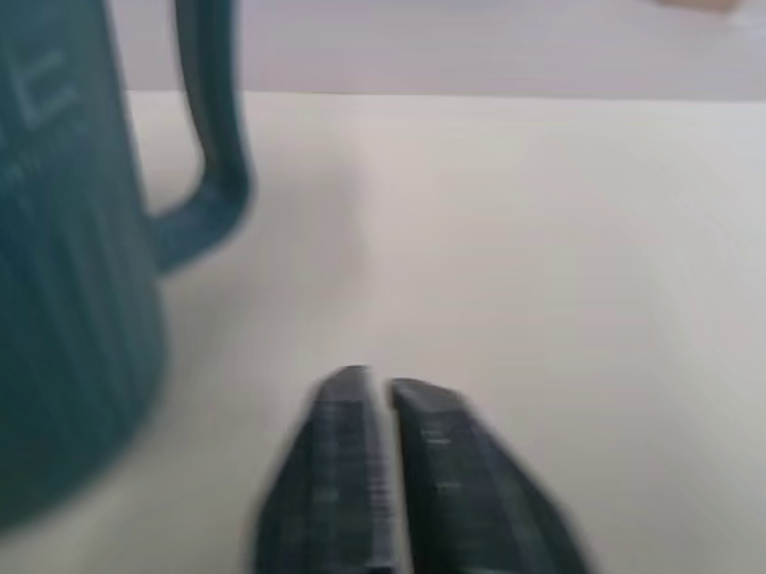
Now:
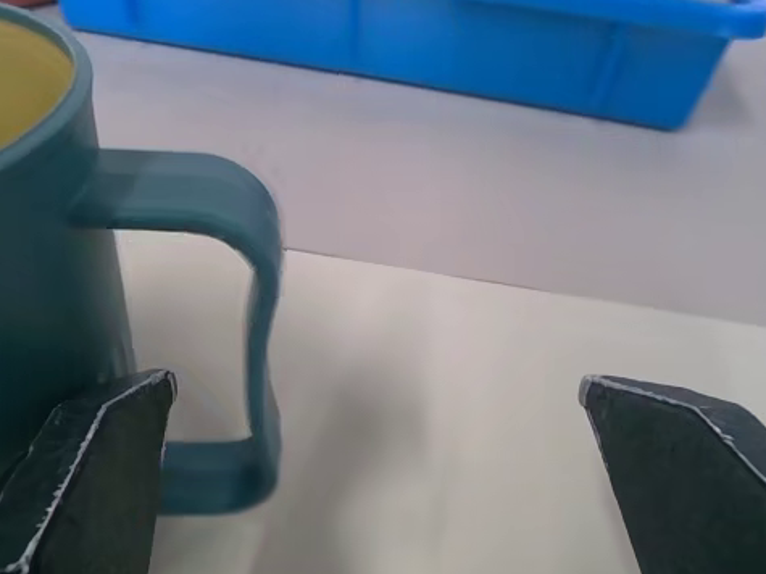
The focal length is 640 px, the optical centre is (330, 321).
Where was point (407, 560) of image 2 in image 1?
[283, 325]
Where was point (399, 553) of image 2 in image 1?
[275, 321]
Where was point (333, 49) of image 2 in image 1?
out of view
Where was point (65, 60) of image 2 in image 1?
out of view
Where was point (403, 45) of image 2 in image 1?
out of view
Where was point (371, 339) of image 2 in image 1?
hidden
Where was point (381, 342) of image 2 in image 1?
hidden
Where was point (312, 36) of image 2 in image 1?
out of view
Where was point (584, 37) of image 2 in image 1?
out of view
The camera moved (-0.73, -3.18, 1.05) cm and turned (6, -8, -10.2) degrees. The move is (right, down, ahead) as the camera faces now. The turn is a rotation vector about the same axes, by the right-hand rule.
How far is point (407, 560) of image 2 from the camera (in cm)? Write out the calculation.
Match in image 1: (283, 325)
Lens distortion: small
Corrected for the turn = (283, 325) rotated by (-6, 8, 10.2) degrees = (366, 392)
Parallax in y = 392 - 560 = -168 px
Pixels from centre = 392 - 321 = 71 px
Depth = (focal length × move down - pixels from centre × move ahead) / parallax = (640 × (-3.18) - 71 × 1.05) / (-168) = (-2035.2 - 74.55) / (-168) = -2109.75 / (-168) = 12.6 cm
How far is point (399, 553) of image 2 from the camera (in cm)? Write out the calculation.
Match in image 1: (275, 321)
Lens distortion: small
Corrected for the turn = (275, 321) rotated by (-6, 8, 10.2) degrees = (359, 386)
Parallax in y = 386 - 553 = -167 px
Pixels from centre = 386 - 321 = 65 px
Depth = (focal length × move down - pixels from centre × move ahead) / parallax = (640 × (-3.18) - 65 × 1.05) / (-167) = (-2035.2 - 68.25) / (-167) = -2103.45 / (-167) = 12.6 cm
